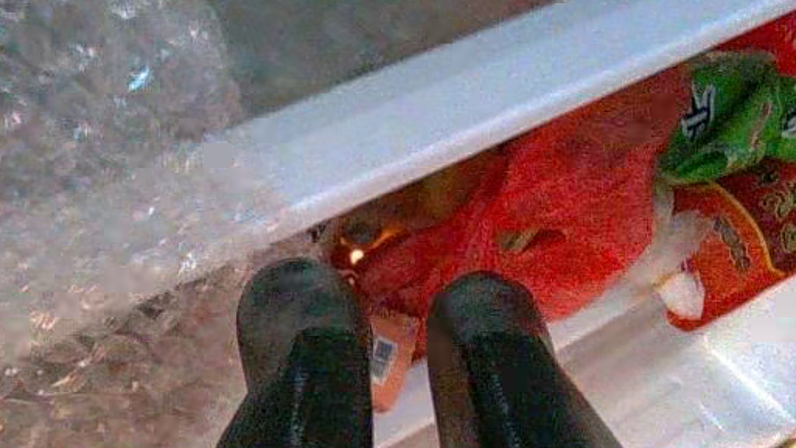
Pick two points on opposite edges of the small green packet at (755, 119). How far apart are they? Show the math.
Real size ≈ 5.5 cm
Endpoints: (755, 53), (755, 164)
Apparent size = 164 − 53 = 111 px
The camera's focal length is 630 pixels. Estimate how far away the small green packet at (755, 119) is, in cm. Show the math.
Distance from the camera = focal length × real size / apparent size = 630 × 5.5 / 111 = 31.2 cm
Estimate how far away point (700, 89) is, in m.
0.298
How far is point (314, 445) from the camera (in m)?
0.062
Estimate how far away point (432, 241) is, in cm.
30.9
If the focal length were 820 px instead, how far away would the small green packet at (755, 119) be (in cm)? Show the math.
Distance from the camera = focal length × real size / apparent size = 820 × 5.5 / 111 = 40.6 cm
